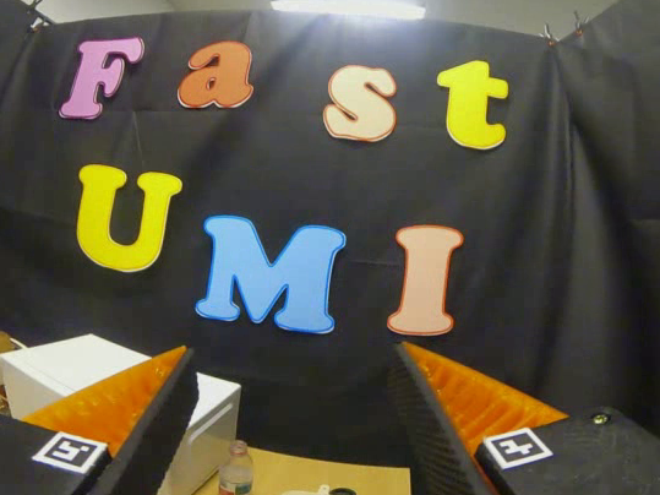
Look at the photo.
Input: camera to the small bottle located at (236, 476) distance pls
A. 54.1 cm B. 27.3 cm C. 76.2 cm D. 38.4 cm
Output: A. 54.1 cm
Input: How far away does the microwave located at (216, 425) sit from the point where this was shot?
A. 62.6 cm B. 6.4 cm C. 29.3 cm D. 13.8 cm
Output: A. 62.6 cm
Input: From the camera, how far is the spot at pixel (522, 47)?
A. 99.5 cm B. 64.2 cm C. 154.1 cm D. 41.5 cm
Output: A. 99.5 cm
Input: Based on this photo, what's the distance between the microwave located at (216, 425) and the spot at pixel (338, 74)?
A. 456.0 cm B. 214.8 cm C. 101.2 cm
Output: C. 101.2 cm
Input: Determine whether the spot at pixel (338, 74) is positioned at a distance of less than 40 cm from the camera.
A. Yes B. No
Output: B. No
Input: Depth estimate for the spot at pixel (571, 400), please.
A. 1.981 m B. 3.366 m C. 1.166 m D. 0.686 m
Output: D. 0.686 m
